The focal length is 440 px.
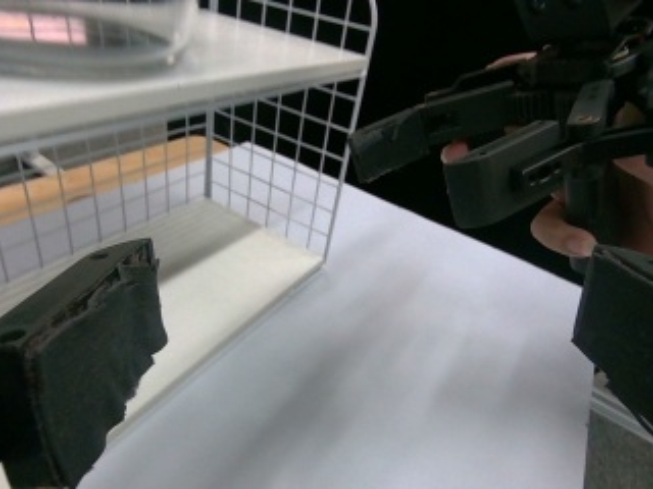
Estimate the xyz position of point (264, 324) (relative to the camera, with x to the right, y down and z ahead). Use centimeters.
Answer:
(-5.0, 6.5, 35.8)

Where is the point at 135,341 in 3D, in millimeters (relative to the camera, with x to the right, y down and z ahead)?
(-35, 18, 81)

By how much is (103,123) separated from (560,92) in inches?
7.28

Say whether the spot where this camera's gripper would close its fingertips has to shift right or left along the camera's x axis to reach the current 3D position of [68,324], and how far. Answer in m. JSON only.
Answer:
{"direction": "left", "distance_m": 0.047}

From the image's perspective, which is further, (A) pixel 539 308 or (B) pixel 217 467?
(A) pixel 539 308

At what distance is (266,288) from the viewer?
37.5cm

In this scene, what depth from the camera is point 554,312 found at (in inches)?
17.59

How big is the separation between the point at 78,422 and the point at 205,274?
1.037ft

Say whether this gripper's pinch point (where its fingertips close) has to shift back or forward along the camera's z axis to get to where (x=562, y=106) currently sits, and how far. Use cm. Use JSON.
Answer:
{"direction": "forward", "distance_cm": 7.1}

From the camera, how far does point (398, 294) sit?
16.73 inches

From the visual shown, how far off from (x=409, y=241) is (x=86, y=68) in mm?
389

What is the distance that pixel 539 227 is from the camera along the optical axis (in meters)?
0.237

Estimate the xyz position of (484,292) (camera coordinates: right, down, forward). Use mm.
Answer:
(162, 49, 453)

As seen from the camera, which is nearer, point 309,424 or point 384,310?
point 309,424

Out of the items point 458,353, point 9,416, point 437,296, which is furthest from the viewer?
point 437,296

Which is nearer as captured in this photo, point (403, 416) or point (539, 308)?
point (403, 416)

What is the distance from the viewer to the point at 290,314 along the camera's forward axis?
1.228 feet

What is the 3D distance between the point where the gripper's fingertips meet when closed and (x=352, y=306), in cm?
28.8

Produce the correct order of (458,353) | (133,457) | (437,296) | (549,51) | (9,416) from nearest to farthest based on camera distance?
(9,416) → (549,51) → (133,457) → (458,353) → (437,296)

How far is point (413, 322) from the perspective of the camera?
0.394 meters

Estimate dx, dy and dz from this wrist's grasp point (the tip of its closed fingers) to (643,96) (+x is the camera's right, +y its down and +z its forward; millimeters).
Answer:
(103, -60, 42)

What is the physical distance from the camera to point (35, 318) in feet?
0.203

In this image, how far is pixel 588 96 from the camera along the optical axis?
16.1 centimetres

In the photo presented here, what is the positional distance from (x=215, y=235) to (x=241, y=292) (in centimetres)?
8.4

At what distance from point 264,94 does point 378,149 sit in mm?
77

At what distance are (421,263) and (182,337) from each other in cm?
26.2

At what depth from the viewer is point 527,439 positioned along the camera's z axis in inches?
12.32
